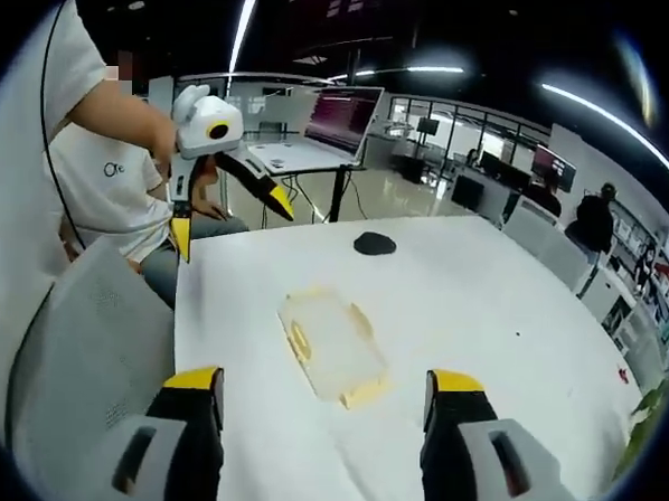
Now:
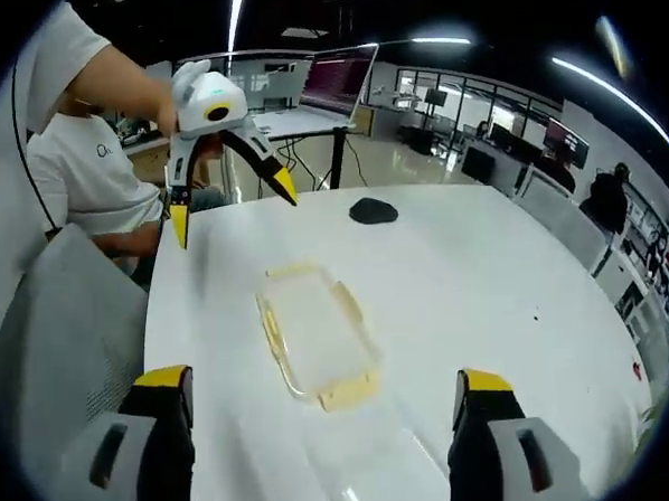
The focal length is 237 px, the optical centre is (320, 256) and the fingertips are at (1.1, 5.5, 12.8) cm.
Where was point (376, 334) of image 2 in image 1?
[383, 346]
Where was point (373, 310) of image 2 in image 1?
[379, 326]
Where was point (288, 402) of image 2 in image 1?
[313, 401]
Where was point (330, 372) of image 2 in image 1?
[349, 377]
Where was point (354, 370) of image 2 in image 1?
[369, 375]
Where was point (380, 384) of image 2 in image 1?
[390, 386]
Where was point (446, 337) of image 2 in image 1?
[443, 349]
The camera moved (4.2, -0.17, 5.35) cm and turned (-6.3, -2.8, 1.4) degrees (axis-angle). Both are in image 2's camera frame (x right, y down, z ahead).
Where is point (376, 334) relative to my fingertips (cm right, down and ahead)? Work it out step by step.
Match in image 1: (383, 346)
Lens distortion: too large to triangulate
Estimated depth ≈ 27.2 cm
Right of the camera ≈ 6.9 cm
Down from the camera ≈ 9.6 cm
Offset = (right, down, depth) - fingertips = (6.9, 9.6, 27.2) - (1.1, 5.5, 12.8) = (5.8, 4.1, 14.4) cm
Would the fingertips close on that exact spot? no
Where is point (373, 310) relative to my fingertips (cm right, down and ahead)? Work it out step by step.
Match in image 1: (379, 326)
Lens distortion: too large to triangulate
Estimated depth ≈ 30.2 cm
Right of the camera ≈ 7.0 cm
Down from the camera ≈ 7.2 cm
Offset = (right, down, depth) - fingertips = (7.0, 7.2, 30.2) - (1.1, 5.5, 12.8) = (5.9, 1.7, 17.4) cm
Would the fingertips close on that exact spot? no
